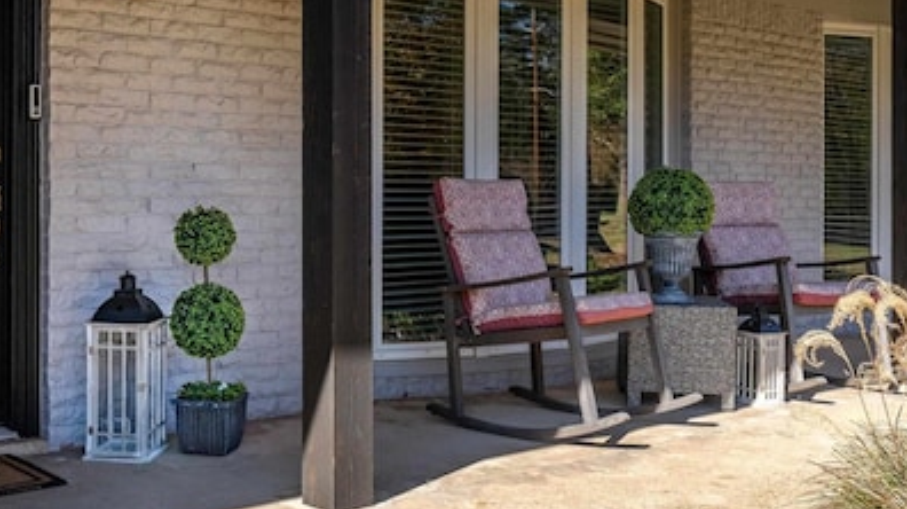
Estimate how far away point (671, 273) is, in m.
4.91
